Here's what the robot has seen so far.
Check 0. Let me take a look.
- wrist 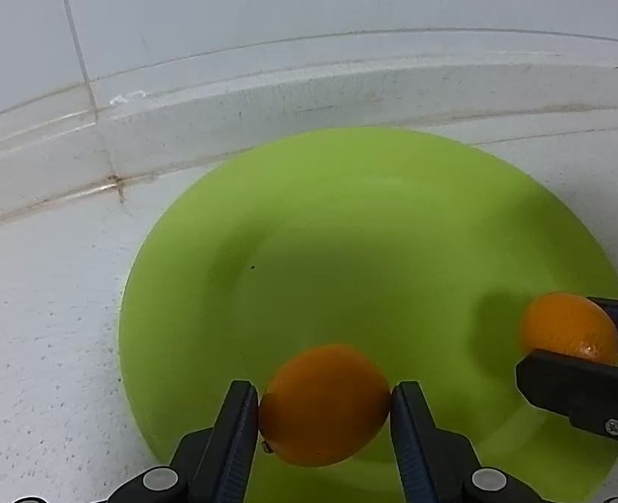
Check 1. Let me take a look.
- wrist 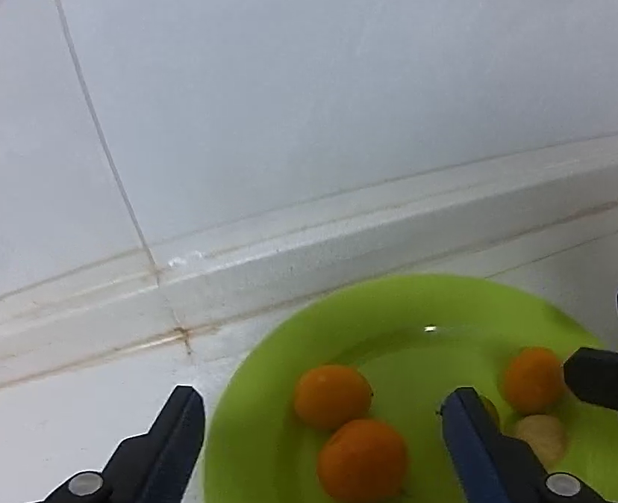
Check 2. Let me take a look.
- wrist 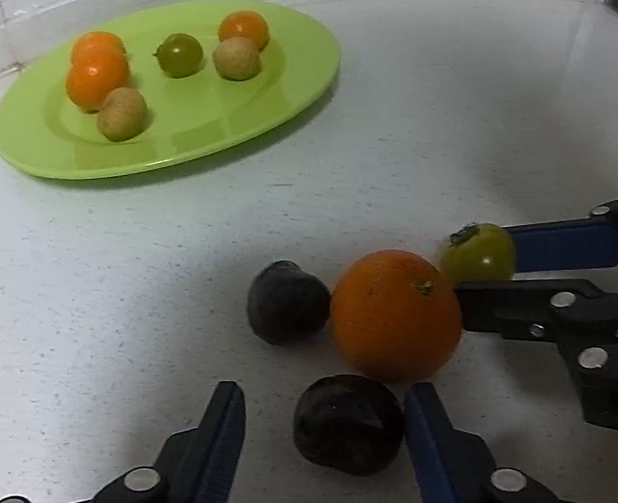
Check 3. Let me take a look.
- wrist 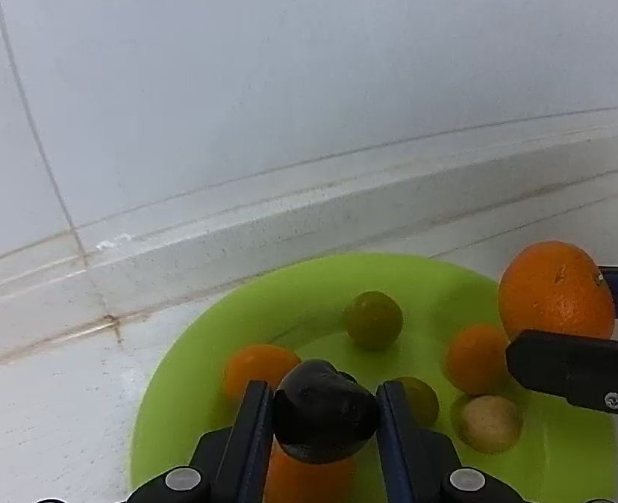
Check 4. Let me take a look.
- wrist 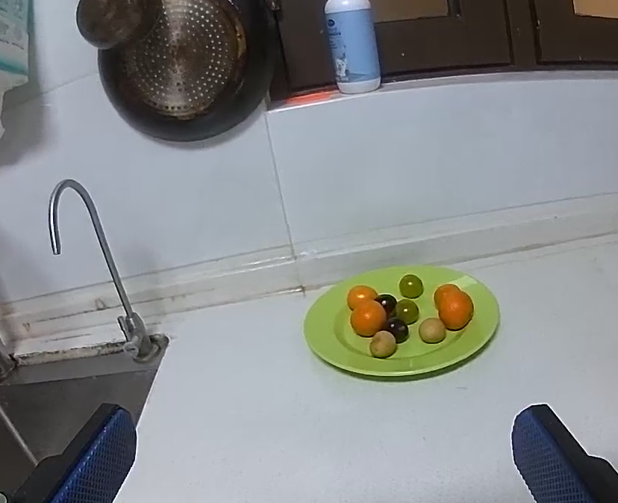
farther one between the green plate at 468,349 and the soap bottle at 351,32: the soap bottle
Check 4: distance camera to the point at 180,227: 0.609 m
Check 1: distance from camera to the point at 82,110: 0.200 m
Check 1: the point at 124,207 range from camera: 0.239 m
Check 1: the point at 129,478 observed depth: 0.078 m
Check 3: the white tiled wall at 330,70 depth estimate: 0.235 m
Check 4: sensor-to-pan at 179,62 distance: 0.483 m
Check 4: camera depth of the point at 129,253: 0.621 m
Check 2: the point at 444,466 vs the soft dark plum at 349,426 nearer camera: the point at 444,466
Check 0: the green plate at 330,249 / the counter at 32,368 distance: 0.148 m
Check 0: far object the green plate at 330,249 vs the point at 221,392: the green plate at 330,249
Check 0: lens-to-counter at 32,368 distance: 0.174 m
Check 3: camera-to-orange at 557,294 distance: 0.118 m
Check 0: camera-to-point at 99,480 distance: 0.143 m
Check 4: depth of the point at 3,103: 0.522 m
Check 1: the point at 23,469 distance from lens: 0.216 m
